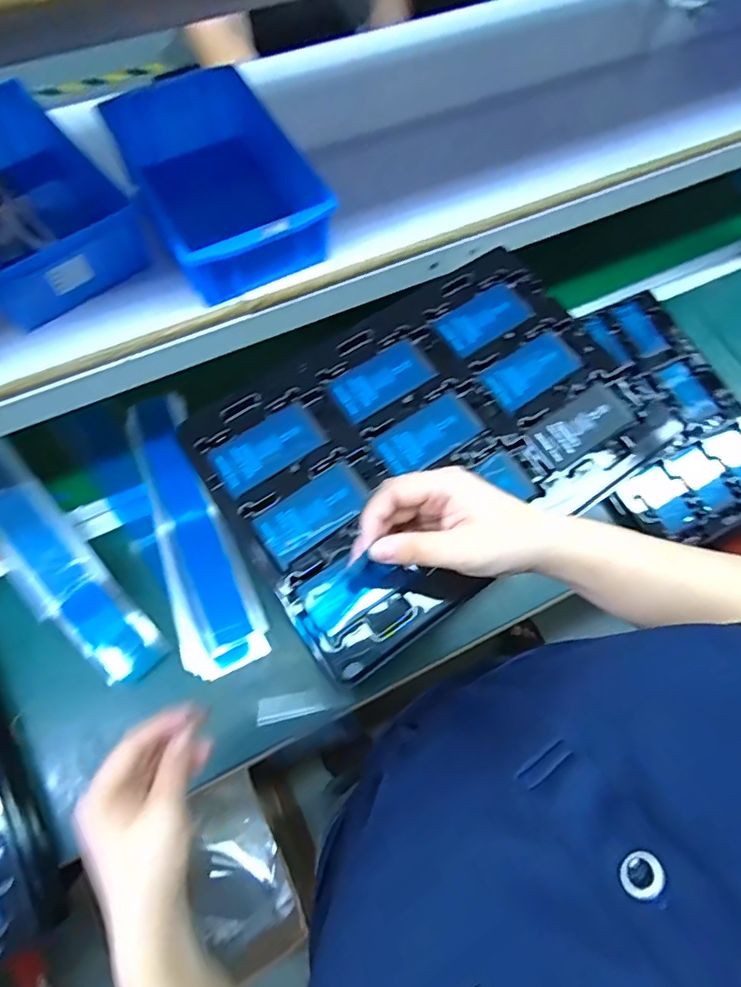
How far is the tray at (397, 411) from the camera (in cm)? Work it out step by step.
Opposite edges: (251, 563), (590, 339)
True span ≈ 31.9 cm
Apparent span = √((590 − 251)² + (563 − 339)²) = 406 px
Focal length ≈ 550 px
Distance from the camera = focal length × true span ÷ apparent span = 550 × 31.9 ÷ 406 = 43.2 cm
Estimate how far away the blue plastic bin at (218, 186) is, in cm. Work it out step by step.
Opposite edges: (176, 77), (278, 279)
True span ≈ 19.8 cm
Apparent span = √((278 − 176)² + (279 − 77)²) = 226 px
Distance from the camera = focal length × true span ÷ apparent span = 550 × 19.8 ÷ 226 = 48.2 cm
